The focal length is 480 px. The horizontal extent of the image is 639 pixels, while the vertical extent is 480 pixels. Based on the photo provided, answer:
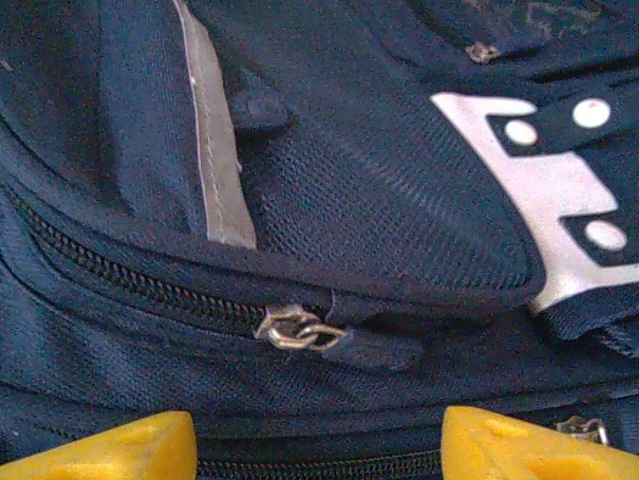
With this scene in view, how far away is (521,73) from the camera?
236 millimetres

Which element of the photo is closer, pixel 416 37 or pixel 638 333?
pixel 638 333

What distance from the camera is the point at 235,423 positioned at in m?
0.114

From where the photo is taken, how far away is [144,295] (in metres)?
0.102

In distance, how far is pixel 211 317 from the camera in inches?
4.17

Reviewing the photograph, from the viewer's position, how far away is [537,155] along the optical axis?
20.4 cm

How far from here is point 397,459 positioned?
0.415 feet

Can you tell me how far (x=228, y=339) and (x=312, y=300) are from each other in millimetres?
22

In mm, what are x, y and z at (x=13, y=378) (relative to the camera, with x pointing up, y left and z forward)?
(-31, 70, 105)

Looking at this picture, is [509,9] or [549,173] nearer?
[549,173]

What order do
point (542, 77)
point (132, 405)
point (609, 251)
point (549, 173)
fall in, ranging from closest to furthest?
point (132, 405) < point (609, 251) < point (549, 173) < point (542, 77)

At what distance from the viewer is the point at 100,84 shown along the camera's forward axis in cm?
12.1

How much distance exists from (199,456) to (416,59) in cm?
20.2

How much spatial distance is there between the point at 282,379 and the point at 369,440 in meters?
0.029

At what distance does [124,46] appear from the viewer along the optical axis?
0.413 ft

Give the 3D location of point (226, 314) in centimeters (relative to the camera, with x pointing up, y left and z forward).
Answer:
(-1.7, 2.1, 10.6)

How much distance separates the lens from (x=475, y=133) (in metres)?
0.207

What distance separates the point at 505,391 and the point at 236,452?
0.262 feet

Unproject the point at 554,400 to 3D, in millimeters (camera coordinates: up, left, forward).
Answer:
(-48, -70, 143)

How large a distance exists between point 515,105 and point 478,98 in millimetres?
17

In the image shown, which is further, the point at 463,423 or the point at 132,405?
the point at 132,405

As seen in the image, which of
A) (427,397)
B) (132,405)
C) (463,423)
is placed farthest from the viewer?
(427,397)

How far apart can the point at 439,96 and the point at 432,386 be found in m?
0.136
